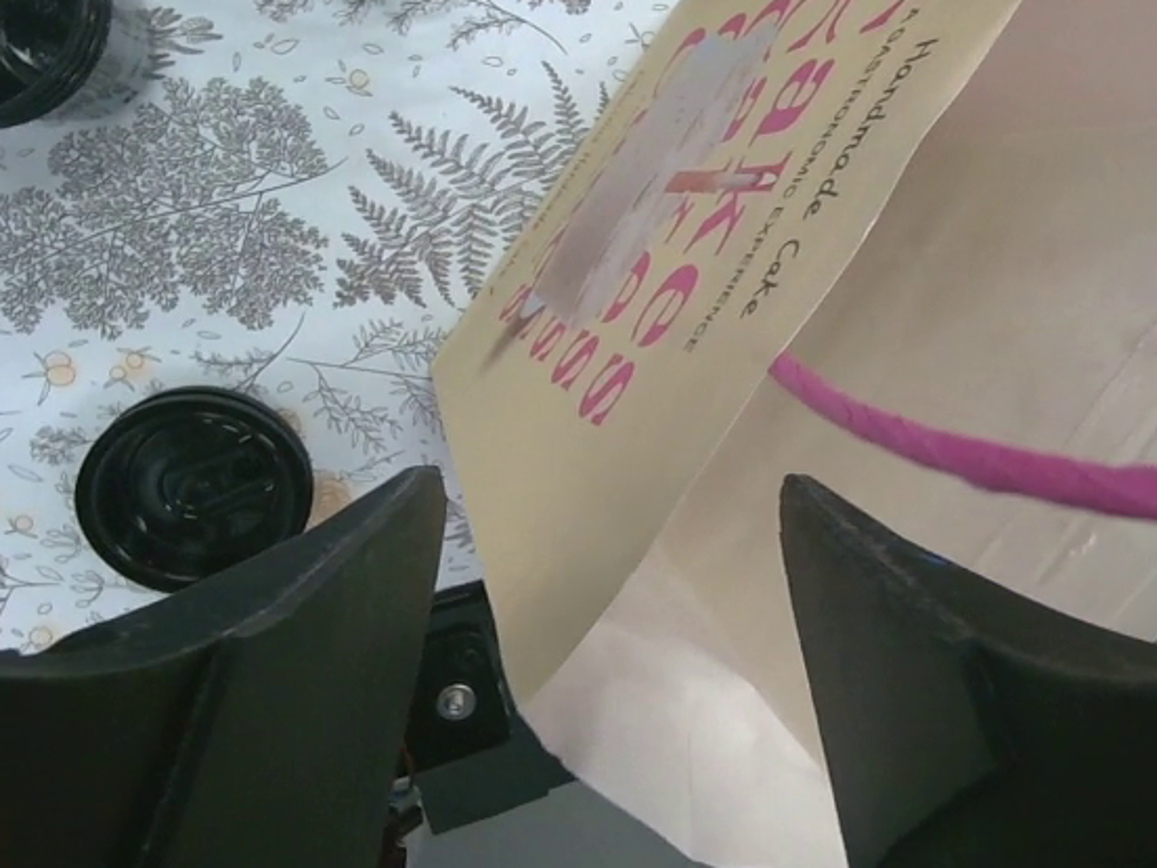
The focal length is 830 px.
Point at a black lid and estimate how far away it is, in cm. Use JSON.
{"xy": [198, 479], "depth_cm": 34.9}
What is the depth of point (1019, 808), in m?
0.06
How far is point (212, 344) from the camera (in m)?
0.36
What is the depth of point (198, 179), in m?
0.35
